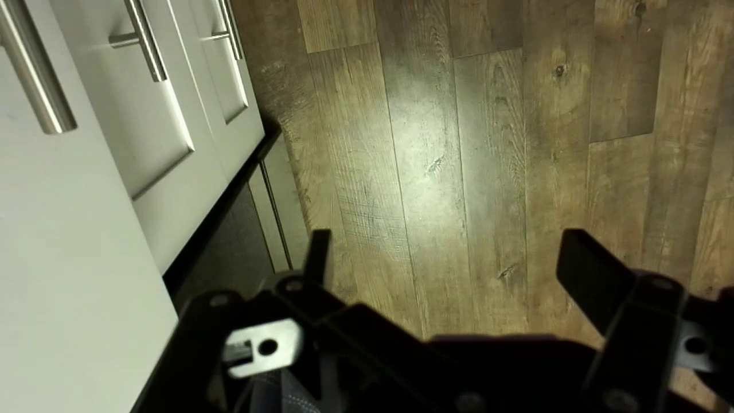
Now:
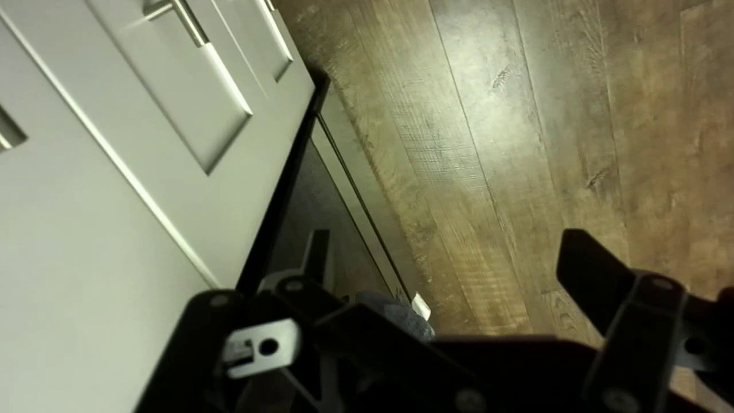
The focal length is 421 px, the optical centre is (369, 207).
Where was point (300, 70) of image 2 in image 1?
[253, 116]
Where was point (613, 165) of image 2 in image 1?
[522, 262]
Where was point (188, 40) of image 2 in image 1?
[147, 73]
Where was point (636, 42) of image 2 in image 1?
[552, 160]
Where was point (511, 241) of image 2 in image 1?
[423, 316]
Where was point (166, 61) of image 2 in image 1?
[119, 86]
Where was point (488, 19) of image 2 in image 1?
[433, 112]
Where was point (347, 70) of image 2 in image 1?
[299, 126]
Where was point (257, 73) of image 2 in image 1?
[209, 112]
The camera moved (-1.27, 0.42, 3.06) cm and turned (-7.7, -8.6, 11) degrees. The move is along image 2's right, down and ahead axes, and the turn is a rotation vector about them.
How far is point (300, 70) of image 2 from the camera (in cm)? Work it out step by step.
Match in image 1: (253, 116)
Lens distortion: small
Without the rotation = (253, 116) rotated by (7.7, 8.6, -11) degrees = (295, 77)
Disparity in y = 77 − 70 = 7 px, too small to triangulate
Estimated depth ≈ 71.8 cm
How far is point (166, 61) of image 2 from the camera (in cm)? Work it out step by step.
Match in image 1: (119, 86)
Lens distortion: small
Without the rotation = (119, 86) rotated by (7.7, 8.6, -11) degrees = (168, 78)
Disparity in y = 78 − 61 = 17 px
Pixels from centre = 78 − 207 = -129 px
Depth = (focal length × move down − pixels from centre × move ahead) ÷ disparity = (421 × 0.42 − (-129) × 3.06) ÷ 17 = (176.82 − (-394.74)) ÷ 17 = 571.56 ÷ 17 = 33.6 cm
